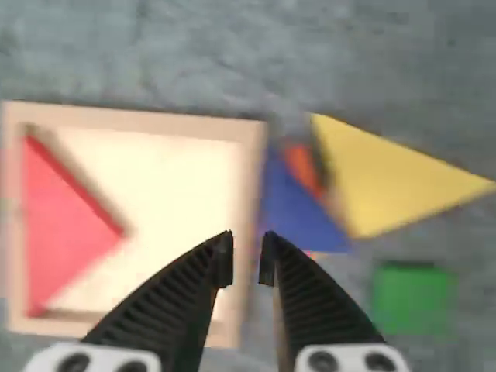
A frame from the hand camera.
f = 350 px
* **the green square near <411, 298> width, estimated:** 4.5 cm
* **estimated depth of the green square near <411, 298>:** 18.8 cm
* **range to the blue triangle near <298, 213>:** 18.1 cm
